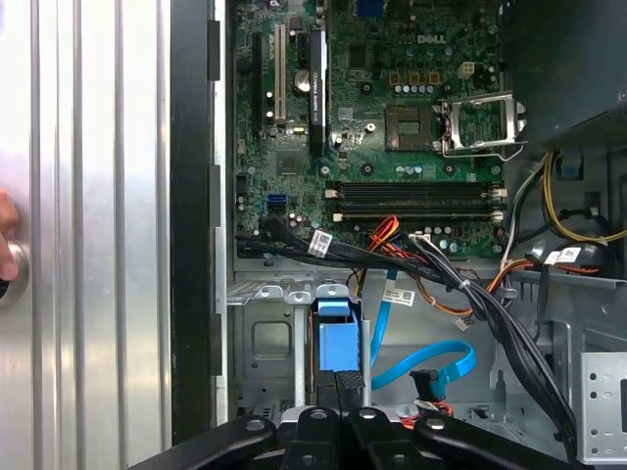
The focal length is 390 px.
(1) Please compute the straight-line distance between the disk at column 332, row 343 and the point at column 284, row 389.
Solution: 17.4 centimeters.
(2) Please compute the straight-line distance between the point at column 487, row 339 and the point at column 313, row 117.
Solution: 26.2 centimeters.
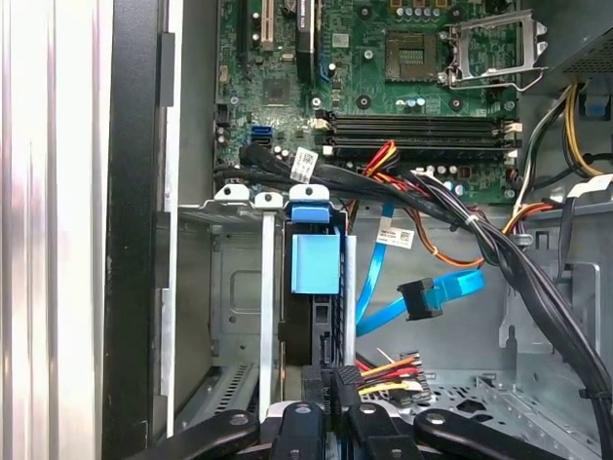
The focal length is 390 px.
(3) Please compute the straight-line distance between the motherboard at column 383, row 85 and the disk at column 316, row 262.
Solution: 20.5 centimeters.
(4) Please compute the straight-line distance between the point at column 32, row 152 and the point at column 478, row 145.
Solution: 37.3 centimeters.
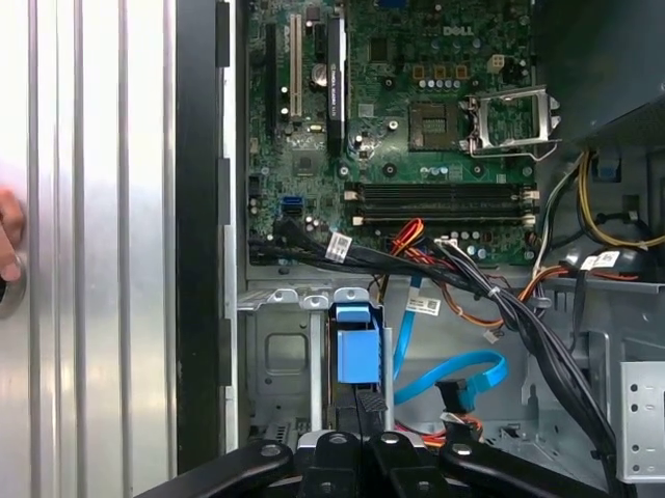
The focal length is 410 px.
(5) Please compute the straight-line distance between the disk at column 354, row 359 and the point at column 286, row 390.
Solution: 17.2 centimeters.
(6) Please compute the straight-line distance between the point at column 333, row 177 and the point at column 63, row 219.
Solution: 24.0 centimeters.
